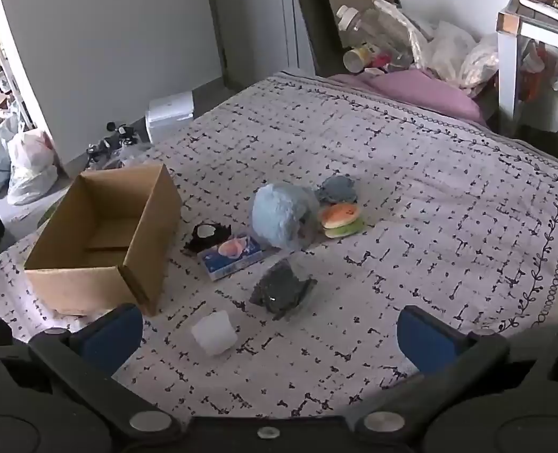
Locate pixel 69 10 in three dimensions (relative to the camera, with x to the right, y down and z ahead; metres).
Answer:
(-0.768, -0.790, 1.156)

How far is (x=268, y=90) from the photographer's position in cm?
81.5

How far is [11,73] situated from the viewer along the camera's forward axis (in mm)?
1285

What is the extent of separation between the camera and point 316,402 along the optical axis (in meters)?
0.348

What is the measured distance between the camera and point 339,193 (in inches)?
21.76

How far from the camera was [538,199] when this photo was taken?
50.6cm

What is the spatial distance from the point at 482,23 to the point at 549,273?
82.5 cm

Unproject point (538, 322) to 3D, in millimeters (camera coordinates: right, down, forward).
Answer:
(286, 109, 363)

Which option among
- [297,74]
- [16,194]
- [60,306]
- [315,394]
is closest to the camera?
[315,394]

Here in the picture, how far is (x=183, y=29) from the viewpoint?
5.138 ft

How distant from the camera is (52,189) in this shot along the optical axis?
1.419 metres

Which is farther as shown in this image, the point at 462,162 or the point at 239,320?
the point at 462,162

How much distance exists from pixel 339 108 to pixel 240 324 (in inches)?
18.61

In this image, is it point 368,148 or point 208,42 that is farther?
point 208,42

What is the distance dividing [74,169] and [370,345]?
1.463 meters

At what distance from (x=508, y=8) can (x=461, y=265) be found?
459 mm

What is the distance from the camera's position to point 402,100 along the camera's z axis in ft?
2.515

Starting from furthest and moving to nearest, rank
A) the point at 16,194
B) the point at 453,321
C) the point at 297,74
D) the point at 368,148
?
the point at 16,194 > the point at 297,74 > the point at 368,148 > the point at 453,321

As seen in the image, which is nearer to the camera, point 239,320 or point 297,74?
point 239,320

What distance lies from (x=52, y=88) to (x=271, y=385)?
140.1cm

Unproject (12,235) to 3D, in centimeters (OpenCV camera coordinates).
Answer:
(-99.6, 4.3, 125.0)

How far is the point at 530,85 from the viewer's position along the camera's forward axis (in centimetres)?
70.4

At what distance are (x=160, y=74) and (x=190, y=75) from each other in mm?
165
